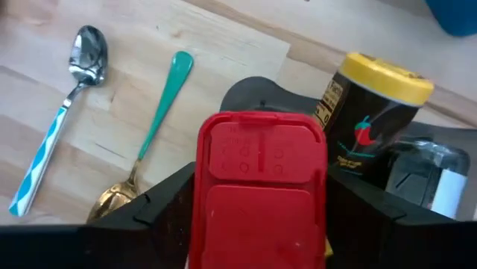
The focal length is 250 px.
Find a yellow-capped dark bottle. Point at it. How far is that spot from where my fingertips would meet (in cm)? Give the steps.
Where the fingertips would meet: pixel (261, 175), depth ≈ 10.9 cm
Yellow-capped dark bottle: pixel (373, 119), depth ≈ 13.1 cm
Forward = object depth - fingertip depth = 13.1 - 10.9 = 2.2 cm
Right of the fingertips ≈ 6.2 cm
Down from the fingertips ≈ -2.6 cm
Straight-line distance = sqrt(forward^2 + right^2 + down^2) = sqrt(2.2^2 + 6.2^2 + (-2.6)^2) = 7.1 cm
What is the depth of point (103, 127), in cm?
24.7
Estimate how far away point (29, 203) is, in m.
0.249
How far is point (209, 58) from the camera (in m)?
0.238
